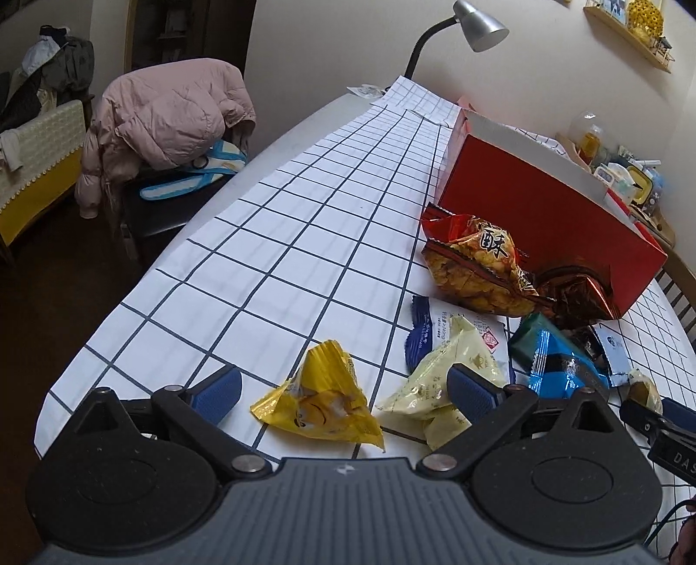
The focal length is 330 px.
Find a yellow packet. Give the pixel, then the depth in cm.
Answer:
[318, 400], 13.1 cm

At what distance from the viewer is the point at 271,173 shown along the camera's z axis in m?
0.334

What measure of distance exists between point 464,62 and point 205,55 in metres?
2.037

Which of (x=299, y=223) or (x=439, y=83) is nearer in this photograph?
(x=299, y=223)

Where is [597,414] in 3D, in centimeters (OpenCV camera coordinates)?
(7.3, 3.6, 6.8)

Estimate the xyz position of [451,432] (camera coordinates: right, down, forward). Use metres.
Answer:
(0.051, 0.068, 0.138)

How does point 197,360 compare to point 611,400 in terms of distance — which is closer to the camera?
point 197,360

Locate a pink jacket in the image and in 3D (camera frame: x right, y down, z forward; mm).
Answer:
(173, 118), at (-454, -453, 689)

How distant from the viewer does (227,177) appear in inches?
34.61

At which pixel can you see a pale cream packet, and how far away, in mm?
(434,386), 153 mm

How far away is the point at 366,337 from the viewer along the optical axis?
20.4 centimetres

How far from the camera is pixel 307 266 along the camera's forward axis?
0.782ft

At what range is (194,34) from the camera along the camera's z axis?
1.751 meters

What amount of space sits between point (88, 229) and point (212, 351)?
1.546 meters

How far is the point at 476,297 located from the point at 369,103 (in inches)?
27.41

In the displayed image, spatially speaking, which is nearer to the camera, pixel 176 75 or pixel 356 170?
pixel 356 170

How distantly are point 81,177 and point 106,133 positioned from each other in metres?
0.169

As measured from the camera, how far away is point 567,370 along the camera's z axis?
0.164 metres

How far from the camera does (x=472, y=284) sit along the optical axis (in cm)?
20.8

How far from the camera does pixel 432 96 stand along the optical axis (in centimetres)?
86.3
